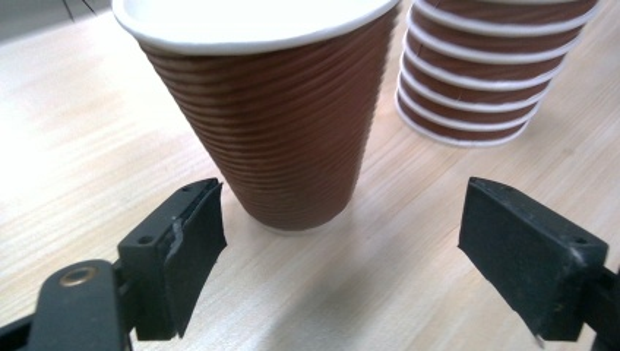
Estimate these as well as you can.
From the look of it, pixel column 394, row 269 is 0.148 m from the camera.
From the look of it, the single cup at column 280, row 123 is 0.094 m from the camera.
From the look of it, pixel column 24, row 315 is 0.144 m from the camera.
From the look of it, pixel column 553, row 65 is 0.159 m from the camera.
From the look of it, pixel column 331, row 310 is 0.138 m from the camera.
From the look of it, pixel column 28, row 228 is 0.175 m from the camera.
The estimated depth of pixel column 505, row 227 from the camera is 0.080 m.
